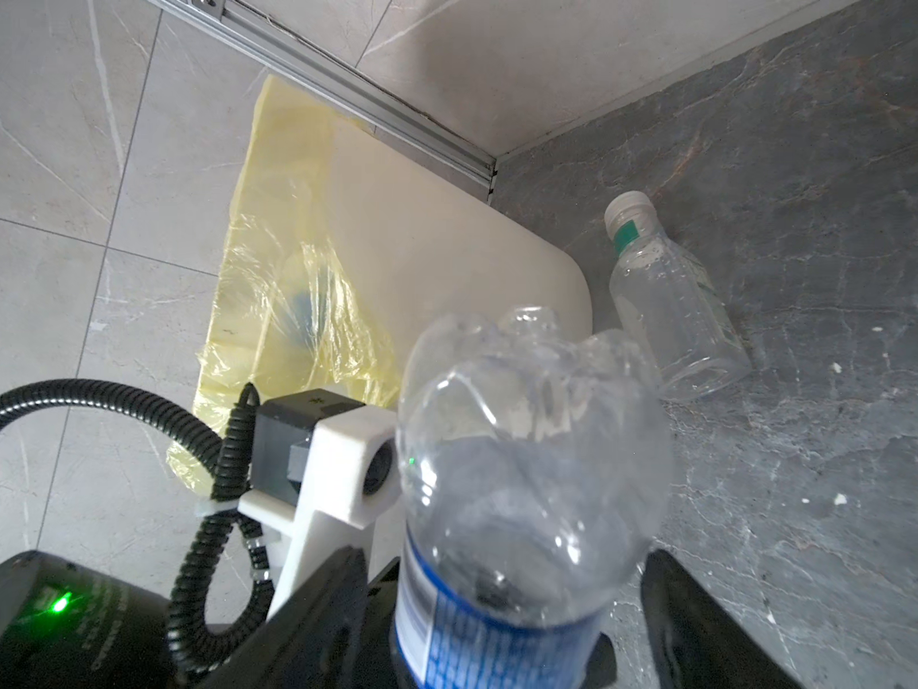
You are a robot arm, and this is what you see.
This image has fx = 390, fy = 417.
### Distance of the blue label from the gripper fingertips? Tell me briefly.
20 mm from the fingertips.

